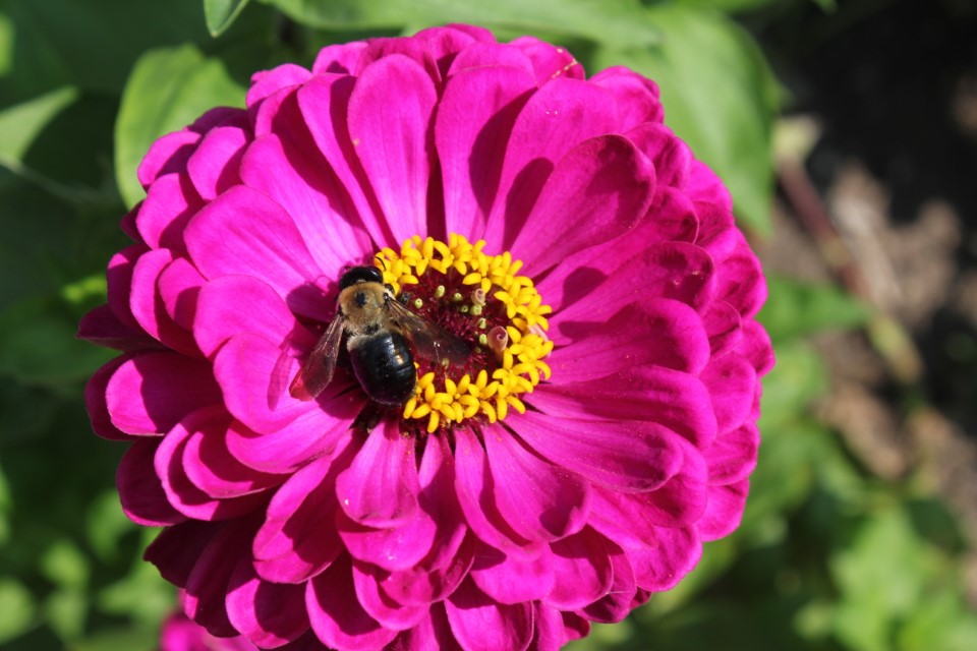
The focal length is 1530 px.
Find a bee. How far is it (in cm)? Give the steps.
Position in the image: (377, 342)
Endpoints: (309, 354), (458, 338)
Apparent span = √((458 - 309)² + (354 - 338)²) = 150 px
True span ≈ 2.2 cm
Distance = focal length × true span / apparent span = 1530 × 2.2 / 150 = 22.4 cm
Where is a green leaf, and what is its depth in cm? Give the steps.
Position in the image: (166, 104)
Endpoints: (115, 169), (205, 57)
Apparent span = √((205 - 115)² + (169 - 57)²) = 144 px
True span ≈ 2.4 cm
Distance = focal length × true span / apparent span = 1530 × 2.4 / 144 = 25.5 cm
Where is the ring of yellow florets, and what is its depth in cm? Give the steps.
Position in the image: (477, 321)
Endpoints: (443, 242), (500, 419)
Apparent span = √((500 - 443)² + (419 - 242)²) = 186 px
True span ≈ 2.9 cm
Distance = focal length × true span / apparent span = 1530 × 2.9 / 186 = 23.9 cm
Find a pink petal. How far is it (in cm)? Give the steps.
Position in the image: (636, 401)
Endpoints: (526, 399), (711, 407)
Apparent span = √((711 - 526)² + (407 - 399)²) = 185 px
True span ≈ 2.7 cm
Distance = focal length × true span / apparent span = 1530 × 2.7 / 185 = 22.3 cm
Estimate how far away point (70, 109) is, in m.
0.28
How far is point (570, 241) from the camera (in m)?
0.24
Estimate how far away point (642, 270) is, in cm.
23.2
